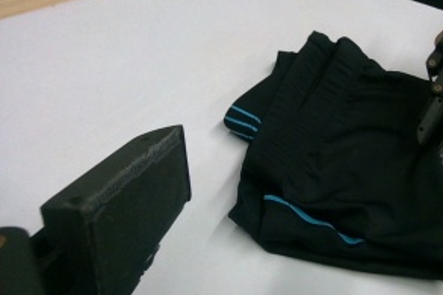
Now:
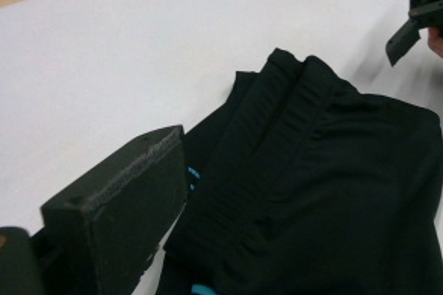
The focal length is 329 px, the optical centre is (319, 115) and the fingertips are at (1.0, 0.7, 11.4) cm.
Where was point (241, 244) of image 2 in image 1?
[299, 166]
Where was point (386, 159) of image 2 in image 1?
[405, 119]
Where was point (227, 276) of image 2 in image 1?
[292, 187]
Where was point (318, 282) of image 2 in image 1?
[359, 197]
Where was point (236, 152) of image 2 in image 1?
[287, 107]
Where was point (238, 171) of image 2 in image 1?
[290, 120]
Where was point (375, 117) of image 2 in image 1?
[396, 87]
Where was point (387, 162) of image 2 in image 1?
[407, 121]
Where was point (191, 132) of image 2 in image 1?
[246, 94]
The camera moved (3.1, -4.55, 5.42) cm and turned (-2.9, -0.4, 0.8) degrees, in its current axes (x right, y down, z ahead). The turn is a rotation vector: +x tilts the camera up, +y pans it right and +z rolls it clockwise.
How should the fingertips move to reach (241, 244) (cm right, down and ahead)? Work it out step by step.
Match in image 1: (299, 166)
Lens distortion: small
With the camera's turn undone = (299, 166) rotated by (2.9, 0.4, -0.8) degrees = (302, 149)
Shift in y = 149 - 244 = -95 px
Pixels from centre = 149 - 115 = 34 px
Depth = (focal length * move down - pixels from centre * move ahead) / shift = (329 * (-4.55) - 34 * 5.42) / (-95) = (-1496.95 - 184.28) / (-95) = -1681.23 / (-95) = 17.7 cm
Right of the camera = (x - centre x) * depth / focal length = (241 - 319) * 17.7 / 329 = -4.2 cm
Down from the camera = (y - centre y) * depth / focal length = (244 - 115) * 17.7 / 329 = 6.9 cm
Offset = (right, down, depth) - fingertips = (-4.2, 6.9, 17.7) - (1.0, 0.7, 11.4) = (-5.2, 6.2, 6.3) cm
Would the fingertips close on that exact spot? no
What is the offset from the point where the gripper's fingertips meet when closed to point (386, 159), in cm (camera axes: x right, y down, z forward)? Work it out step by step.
Match in image 1: (405, 119)
Lens distortion: small
With the camera's turn undone = (405, 119) rotated by (2.9, 0.4, -0.8) degrees = (407, 101)
Shift in y = 101 - 159 = -58 px
Pixels from centre = 101 - 115 = -14 px
Depth = (focal length * move down - pixels from centre * move ahead) / shift = (329 * (-4.55) - (-14) * 5.42) / (-58) = (-1496.95 - (-75.88)) / (-58) = -1421.07 / (-58) = 24.5 cm
Right of the camera = (x - centre x) * depth / focal length = (386 - 319) * 24.5 / 329 = 5.0 cm
Down from the camera = (y - centre y) * depth / focal length = (159 - 115) * 24.5 / 329 = 3.3 cm
Offset = (right, down, depth) - fingertips = (5.0, 3.3, 24.5) - (1.0, 0.7, 11.4) = (4.0, 2.6, 13.1) cm
Would the fingertips close on that exact spot? no
